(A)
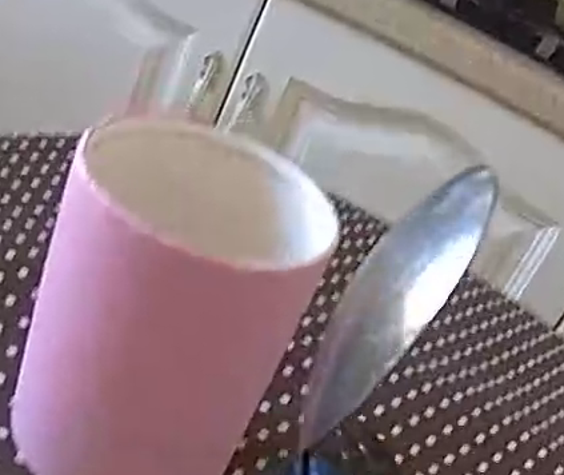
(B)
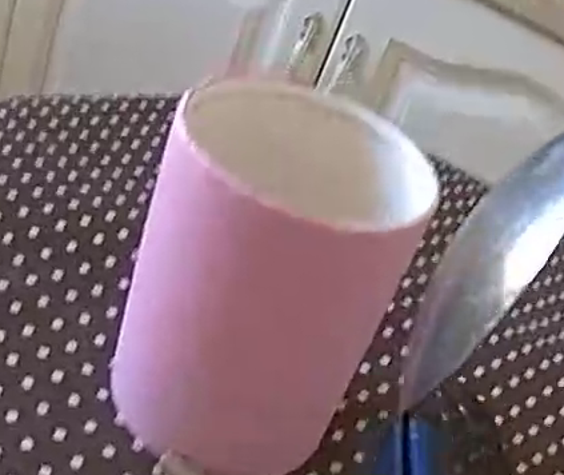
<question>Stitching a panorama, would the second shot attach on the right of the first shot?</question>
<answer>no</answer>
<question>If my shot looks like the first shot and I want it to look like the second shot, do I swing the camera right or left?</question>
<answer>left</answer>
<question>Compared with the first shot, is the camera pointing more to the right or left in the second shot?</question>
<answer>left</answer>
